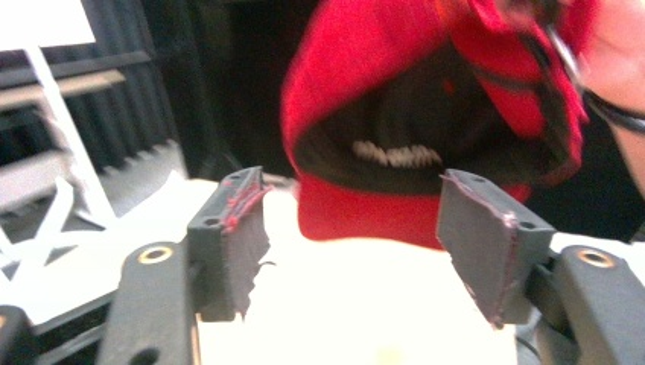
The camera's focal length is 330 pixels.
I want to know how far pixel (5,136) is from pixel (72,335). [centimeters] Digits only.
221.0
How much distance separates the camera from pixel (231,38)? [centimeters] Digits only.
140.5
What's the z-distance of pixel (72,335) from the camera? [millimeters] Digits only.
61
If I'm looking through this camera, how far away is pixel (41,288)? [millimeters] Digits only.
443
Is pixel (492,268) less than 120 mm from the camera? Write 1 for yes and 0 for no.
1
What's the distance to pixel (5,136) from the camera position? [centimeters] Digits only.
163.2
